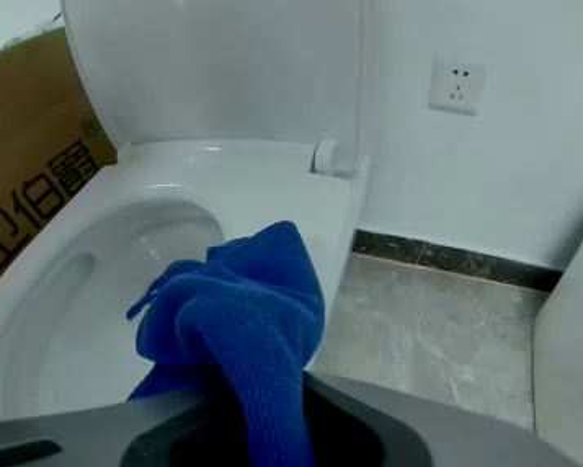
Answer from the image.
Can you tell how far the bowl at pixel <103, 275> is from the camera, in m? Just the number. 0.30
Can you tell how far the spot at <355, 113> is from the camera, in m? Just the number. 0.20
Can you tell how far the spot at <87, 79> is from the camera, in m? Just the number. 0.25
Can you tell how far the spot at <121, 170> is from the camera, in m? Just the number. 0.29
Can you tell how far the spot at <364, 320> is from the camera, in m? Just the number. 0.55
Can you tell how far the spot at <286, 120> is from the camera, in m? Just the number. 0.23
